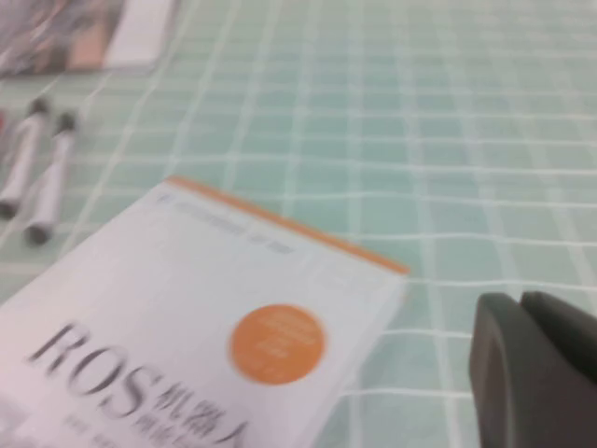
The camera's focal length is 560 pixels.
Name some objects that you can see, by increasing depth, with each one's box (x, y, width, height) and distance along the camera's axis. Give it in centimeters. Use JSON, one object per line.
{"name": "white book", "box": [0, 177, 407, 271], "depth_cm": 31.8}
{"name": "whiteboard marker", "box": [25, 113, 51, 132], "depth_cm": 38.7}
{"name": "whiteboard marker", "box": [0, 98, 49, 120], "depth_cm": 48.2}
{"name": "magazine", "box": [0, 0, 177, 76], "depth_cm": 61.9}

